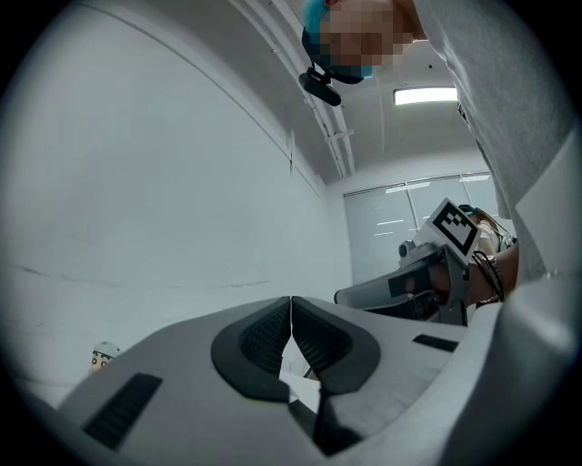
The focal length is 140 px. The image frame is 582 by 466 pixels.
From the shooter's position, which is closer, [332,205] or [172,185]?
[172,185]

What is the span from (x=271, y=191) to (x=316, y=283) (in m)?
1.004

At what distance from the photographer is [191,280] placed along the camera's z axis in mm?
406

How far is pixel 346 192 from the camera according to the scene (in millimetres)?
2241

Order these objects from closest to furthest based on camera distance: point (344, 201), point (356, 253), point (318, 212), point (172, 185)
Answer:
point (172, 185)
point (318, 212)
point (356, 253)
point (344, 201)

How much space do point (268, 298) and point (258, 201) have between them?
1.837 ft

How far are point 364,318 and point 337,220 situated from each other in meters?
2.261

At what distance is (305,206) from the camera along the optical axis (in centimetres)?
138.4

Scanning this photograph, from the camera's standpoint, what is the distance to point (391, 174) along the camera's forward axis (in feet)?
6.352

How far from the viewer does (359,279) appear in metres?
1.856

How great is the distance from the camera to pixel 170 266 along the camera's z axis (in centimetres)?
35.4

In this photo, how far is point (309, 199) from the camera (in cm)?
153.0

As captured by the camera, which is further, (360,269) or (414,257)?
(360,269)

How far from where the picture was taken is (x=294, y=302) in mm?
102

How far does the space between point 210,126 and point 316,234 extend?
54.38 inches

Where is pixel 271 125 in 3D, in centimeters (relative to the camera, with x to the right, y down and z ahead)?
(-17.7, -100.8, 109.6)

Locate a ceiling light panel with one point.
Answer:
[426,94]

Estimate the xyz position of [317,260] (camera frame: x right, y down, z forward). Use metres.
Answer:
(0.304, 0.318, 1.478)
